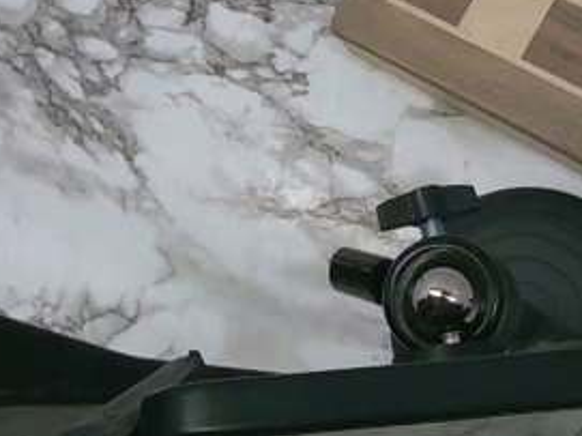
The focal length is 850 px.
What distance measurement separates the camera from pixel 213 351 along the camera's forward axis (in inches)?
15.44

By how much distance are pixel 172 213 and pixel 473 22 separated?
0.544ft

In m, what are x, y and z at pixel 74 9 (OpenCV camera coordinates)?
(-0.106, -0.104, 0.458)

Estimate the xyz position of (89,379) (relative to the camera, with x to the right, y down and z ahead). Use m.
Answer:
(-0.034, 0.028, 0.153)

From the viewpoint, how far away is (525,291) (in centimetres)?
33.2

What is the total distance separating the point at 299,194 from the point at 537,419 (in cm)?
28.4

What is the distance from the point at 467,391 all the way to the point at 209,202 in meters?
0.31

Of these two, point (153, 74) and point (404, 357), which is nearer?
point (404, 357)

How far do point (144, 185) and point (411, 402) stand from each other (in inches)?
12.94

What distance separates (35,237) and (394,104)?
190mm

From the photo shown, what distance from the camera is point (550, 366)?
0.11m

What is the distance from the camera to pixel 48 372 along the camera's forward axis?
148mm

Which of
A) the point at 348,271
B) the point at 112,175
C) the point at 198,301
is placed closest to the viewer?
the point at 348,271

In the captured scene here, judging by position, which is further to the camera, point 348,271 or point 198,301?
point 198,301

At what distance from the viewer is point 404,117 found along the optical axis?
377mm

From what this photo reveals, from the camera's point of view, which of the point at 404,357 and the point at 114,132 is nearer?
the point at 404,357

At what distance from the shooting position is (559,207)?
12.98 inches

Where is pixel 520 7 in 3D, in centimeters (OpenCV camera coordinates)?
(9.4, -8.6, 33.9)

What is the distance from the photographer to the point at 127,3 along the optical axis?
446mm

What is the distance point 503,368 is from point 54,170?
36.8cm

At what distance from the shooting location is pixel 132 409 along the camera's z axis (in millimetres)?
123

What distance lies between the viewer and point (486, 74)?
0.34 m

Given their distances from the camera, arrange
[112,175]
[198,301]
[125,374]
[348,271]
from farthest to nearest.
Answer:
[112,175], [198,301], [348,271], [125,374]
